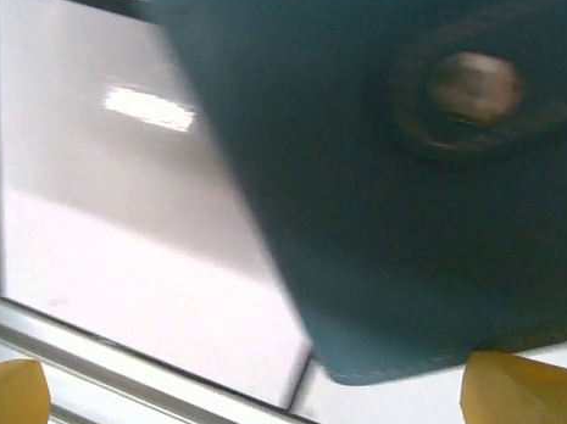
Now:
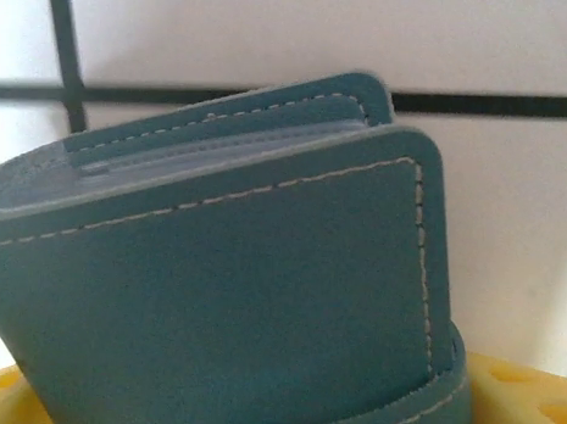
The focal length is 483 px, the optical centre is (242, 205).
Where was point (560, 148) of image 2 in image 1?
out of view
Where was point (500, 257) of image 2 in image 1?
out of view
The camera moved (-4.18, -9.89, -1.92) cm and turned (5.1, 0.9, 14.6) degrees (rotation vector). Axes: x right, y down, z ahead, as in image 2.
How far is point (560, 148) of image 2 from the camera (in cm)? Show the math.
In image 1: out of view, so can't triangulate
Depth: about 7.8 cm
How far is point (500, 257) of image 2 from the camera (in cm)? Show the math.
In image 1: out of view, so can't triangulate
Depth: about 8.8 cm
